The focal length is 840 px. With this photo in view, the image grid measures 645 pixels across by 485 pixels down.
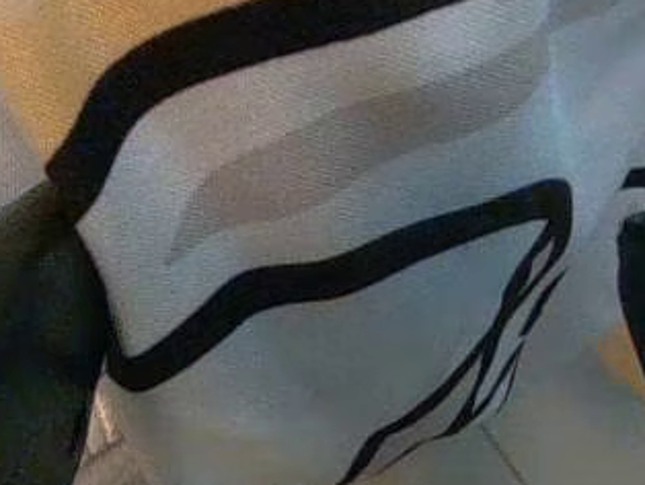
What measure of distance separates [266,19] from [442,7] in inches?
0.67

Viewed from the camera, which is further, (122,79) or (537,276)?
(537,276)

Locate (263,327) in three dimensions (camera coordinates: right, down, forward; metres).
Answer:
(-0.007, 0.010, 0.100)

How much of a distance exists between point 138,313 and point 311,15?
0.126ft

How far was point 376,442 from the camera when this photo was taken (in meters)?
0.133

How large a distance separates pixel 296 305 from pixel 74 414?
0.090ft

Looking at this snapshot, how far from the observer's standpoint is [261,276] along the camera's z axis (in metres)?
0.094

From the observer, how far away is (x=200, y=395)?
10.5cm

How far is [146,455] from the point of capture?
0.115 meters

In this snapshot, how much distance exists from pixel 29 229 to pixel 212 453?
4.8cm

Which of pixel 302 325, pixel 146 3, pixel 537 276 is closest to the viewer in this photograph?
pixel 146 3

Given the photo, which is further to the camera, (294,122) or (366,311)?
(366,311)

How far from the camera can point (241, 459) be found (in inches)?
4.66

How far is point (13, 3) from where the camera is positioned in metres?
0.073

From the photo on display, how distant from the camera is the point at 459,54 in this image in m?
0.082

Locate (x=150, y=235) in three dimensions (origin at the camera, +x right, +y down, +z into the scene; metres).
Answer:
(-0.018, -0.001, 0.086)

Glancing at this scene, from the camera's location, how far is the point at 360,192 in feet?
0.293

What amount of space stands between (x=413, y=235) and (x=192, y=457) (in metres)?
0.044

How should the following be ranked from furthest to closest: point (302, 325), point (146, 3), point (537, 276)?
point (537, 276) > point (302, 325) > point (146, 3)

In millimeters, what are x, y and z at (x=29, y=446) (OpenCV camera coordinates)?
(-26, 18, 76)

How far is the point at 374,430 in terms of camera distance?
5.07 inches

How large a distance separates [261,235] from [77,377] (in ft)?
0.077

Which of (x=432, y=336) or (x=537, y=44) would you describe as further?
(x=432, y=336)
